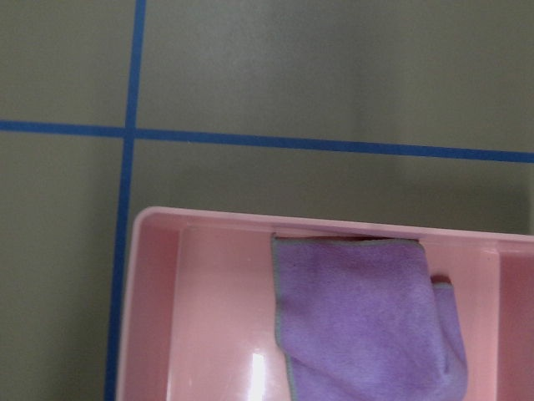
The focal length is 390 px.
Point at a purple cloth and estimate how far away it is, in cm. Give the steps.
Position in the image: (368, 332)
Edge pixels: (276, 319), (457, 319)
Size in the image = 457 − 276 = 181 px
True size ≈ 16.3 cm
Depth = focal length × true size / size in the image = 390 × 16.3 / 181 = 35.1 cm
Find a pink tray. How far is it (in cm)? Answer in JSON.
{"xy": [197, 342], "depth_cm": 35.1}
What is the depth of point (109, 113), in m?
0.366
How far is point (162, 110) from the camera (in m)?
0.367
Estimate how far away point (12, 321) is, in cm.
35.2
